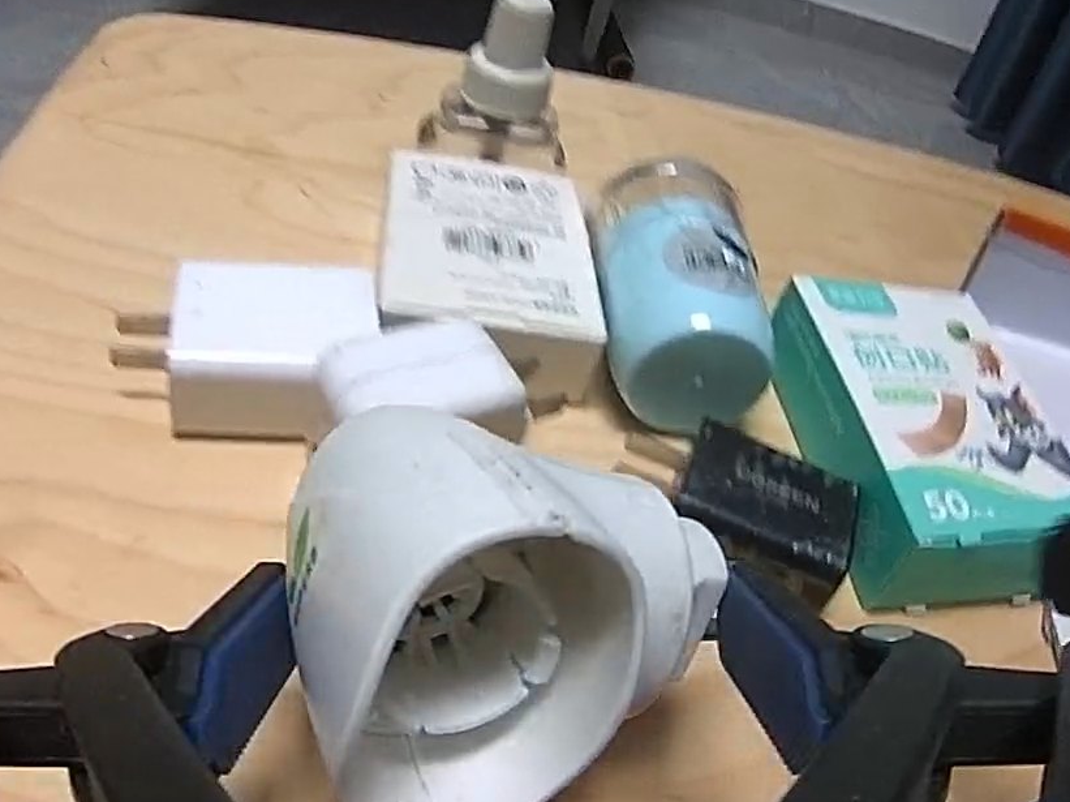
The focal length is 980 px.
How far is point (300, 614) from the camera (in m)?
0.126
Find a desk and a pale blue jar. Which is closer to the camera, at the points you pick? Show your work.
Desk: pixel (22, 438), depth ~ 21.2 cm
Pale blue jar: pixel (680, 308), depth ~ 23.7 cm
Comparison: 21.2 < 23.7
Answer: desk
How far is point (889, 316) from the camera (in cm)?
27.2
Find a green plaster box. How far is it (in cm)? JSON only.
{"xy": [922, 464], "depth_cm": 22.7}
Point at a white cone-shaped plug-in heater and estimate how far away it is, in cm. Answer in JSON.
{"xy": [505, 608], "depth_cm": 13.7}
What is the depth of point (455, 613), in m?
0.140
